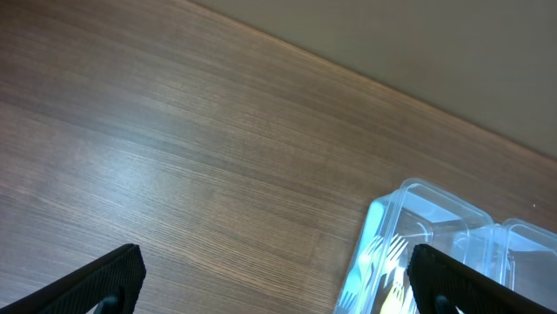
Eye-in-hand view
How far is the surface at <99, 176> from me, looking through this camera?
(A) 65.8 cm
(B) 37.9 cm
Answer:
(B)
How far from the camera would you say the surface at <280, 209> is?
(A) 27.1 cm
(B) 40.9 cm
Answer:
(B)
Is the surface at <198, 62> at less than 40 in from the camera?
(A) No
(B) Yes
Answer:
(B)
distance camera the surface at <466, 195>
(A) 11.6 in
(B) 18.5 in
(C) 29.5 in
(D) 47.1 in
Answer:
(B)
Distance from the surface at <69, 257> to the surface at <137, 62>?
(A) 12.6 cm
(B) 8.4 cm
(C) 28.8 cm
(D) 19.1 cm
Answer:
(C)
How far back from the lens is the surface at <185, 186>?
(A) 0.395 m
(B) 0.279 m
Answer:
(A)
